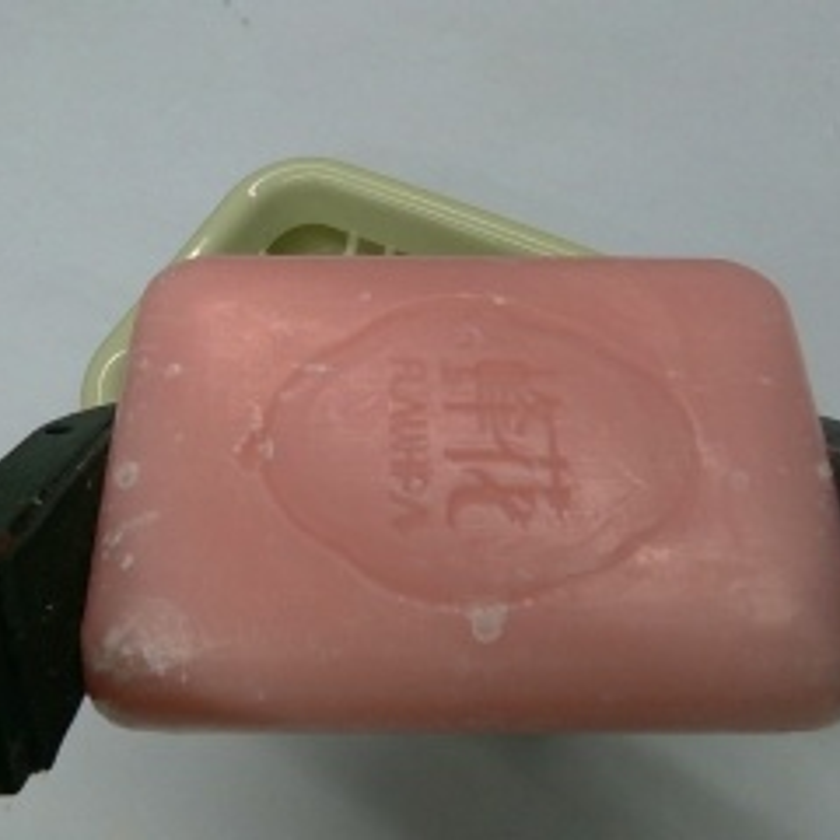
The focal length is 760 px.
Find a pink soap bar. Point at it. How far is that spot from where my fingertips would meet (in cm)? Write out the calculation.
Where the fingertips would meet: at (443, 478), depth ≈ 11.2 cm
Pink soap bar: at (474, 502), depth ≈ 7.3 cm
Ahead = object depth − fingertip depth = 7.3 − 11.2 = -3.9 cm
Right of the fingertips ≈ 0.0 cm
Down from the fingertips ≈ -0.1 cm
Straight-line distance = √(ahead² + right² + down²) = √((-3.9)² + 0.0² + (-0.1)²) = 3.9 cm
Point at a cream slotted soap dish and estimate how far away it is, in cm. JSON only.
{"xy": [222, 218], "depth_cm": 16.9}
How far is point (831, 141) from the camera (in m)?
0.207
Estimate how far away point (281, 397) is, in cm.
7.8
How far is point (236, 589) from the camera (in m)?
0.070
